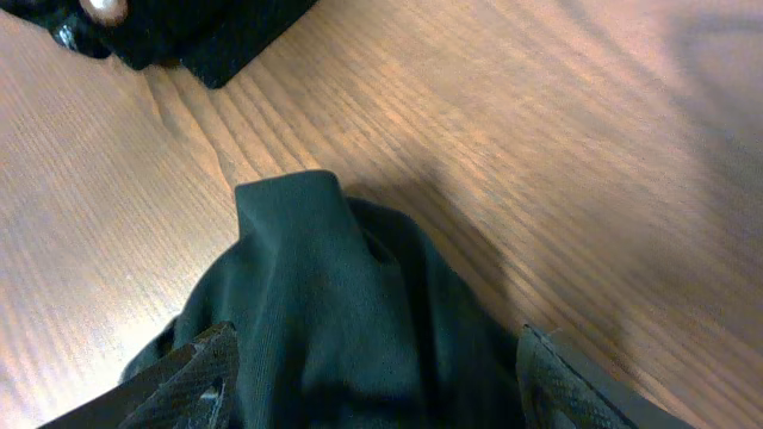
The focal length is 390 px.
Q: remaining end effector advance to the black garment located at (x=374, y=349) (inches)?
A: Around 1.3 inches
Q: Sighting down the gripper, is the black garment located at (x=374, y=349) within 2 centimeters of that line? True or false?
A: False
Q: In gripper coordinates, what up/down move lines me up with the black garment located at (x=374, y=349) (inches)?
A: 1.2 inches down
